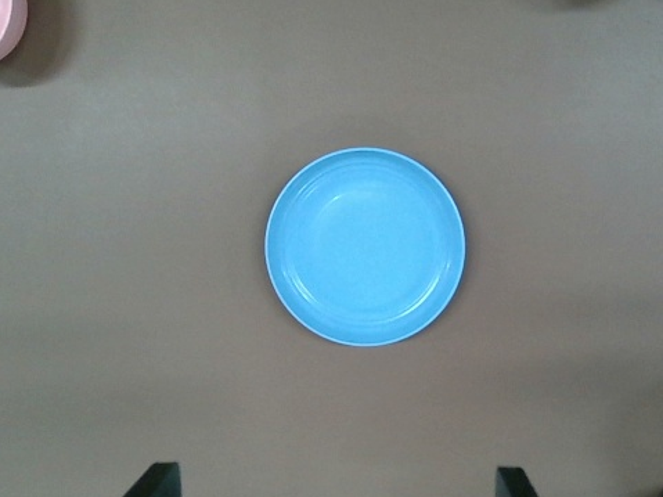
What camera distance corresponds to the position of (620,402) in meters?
0.548

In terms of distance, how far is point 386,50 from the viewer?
20.88 inches

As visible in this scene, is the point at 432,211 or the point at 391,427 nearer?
the point at 432,211

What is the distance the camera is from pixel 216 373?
1.939 ft

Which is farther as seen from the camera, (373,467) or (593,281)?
(373,467)

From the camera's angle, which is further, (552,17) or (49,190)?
(49,190)

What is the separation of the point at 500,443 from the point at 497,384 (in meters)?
0.071

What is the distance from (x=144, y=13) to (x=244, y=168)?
0.174 metres

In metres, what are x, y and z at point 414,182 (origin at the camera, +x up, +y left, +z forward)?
(0.066, -0.083, 0.533)

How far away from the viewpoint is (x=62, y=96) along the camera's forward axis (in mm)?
570

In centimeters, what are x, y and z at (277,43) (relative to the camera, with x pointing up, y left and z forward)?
(19.9, 5.1, 54.1)

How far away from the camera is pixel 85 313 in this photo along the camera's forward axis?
0.598 meters

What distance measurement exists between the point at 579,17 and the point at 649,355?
1.158ft

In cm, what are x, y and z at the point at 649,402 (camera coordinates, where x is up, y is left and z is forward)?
(-16.7, -34.8, 54.5)

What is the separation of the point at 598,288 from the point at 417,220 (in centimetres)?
20.4

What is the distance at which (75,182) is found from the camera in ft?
1.902

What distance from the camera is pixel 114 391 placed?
23.85 inches

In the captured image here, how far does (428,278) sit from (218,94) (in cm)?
28.0

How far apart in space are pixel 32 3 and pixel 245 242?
30.7 centimetres

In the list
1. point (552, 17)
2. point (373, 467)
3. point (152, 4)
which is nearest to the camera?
point (552, 17)

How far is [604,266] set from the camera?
1.748ft

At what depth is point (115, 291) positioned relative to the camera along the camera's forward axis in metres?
0.591

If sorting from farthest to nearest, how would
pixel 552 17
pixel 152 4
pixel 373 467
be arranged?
pixel 373 467 → pixel 152 4 → pixel 552 17
